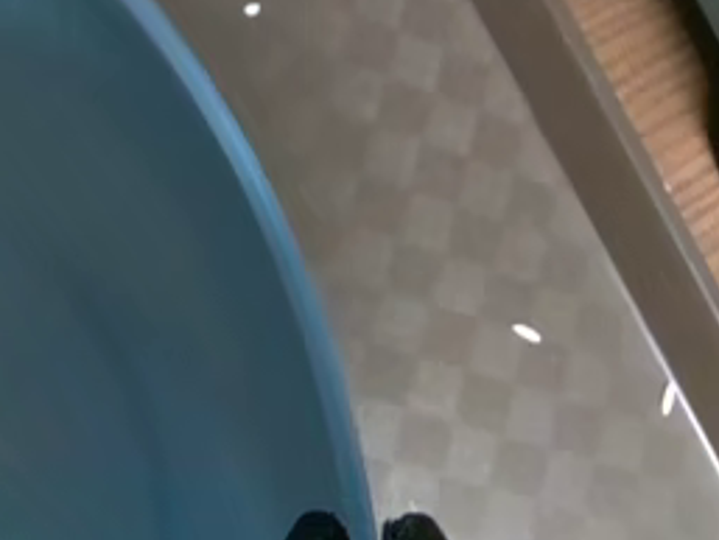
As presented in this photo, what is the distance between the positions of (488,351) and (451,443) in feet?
0.077

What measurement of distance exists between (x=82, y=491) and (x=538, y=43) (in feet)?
0.531

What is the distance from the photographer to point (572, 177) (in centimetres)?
22.9

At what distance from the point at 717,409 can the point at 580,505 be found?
0.147 ft

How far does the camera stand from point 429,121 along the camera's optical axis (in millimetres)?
222

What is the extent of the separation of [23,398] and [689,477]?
0.166m

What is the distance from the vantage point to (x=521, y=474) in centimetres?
21.5

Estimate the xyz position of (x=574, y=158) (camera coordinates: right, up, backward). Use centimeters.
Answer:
(5.5, 2.8, -23.1)

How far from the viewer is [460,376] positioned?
0.215 metres

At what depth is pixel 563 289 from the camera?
0.225 m

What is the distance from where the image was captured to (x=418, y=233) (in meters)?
0.217

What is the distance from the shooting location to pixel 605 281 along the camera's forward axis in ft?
0.748

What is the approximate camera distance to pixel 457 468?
211 millimetres

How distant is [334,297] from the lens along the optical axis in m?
0.209

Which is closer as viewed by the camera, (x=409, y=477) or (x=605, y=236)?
(x=409, y=477)

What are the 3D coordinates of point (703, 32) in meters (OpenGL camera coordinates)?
(0.094, 0.065, -0.247)

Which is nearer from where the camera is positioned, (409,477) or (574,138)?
(409,477)

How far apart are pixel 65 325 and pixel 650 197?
6.31 inches

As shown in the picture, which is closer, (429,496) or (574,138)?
(429,496)

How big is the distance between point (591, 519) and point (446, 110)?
0.104 meters

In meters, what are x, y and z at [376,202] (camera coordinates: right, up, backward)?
(0.004, 0.016, -0.215)
